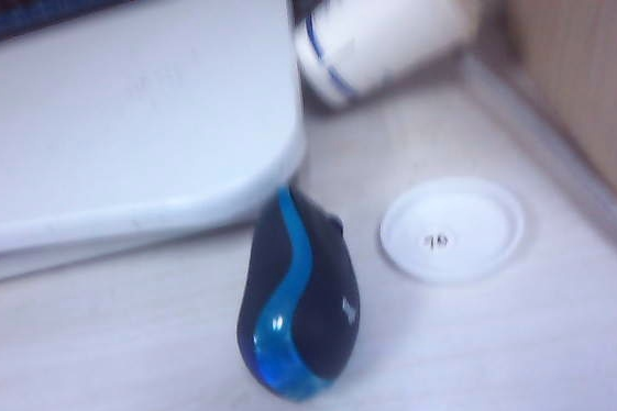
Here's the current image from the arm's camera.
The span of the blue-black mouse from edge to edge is 4.7 cm.
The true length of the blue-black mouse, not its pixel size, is 8.2 cm.
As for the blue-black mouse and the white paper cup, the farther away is the white paper cup.
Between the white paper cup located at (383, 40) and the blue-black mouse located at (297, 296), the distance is 18.3 cm.
